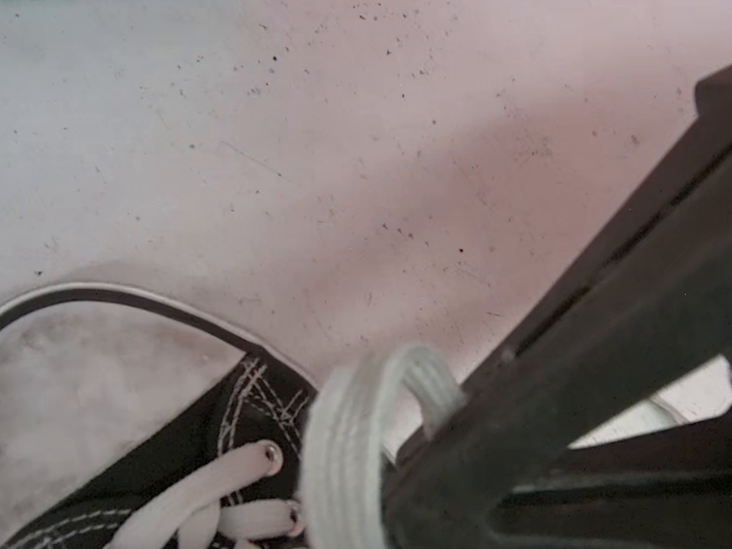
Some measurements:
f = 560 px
Judging by depth only, is the spot at <611, 86> nearer to the viewer than the spot at <452, 240>?
Answer: no
What's the camera's distance to the spot at <53, 462>? Answer in centimeters.
Answer: 14 centimeters
What's farther from the viewpoint: the spot at <464, 535> or the spot at <446, 96>?
Answer: the spot at <446, 96>
How far is the spot at <416, 366> from where the picture was taken? Answer in centimeters.
Answer: 8 centimeters
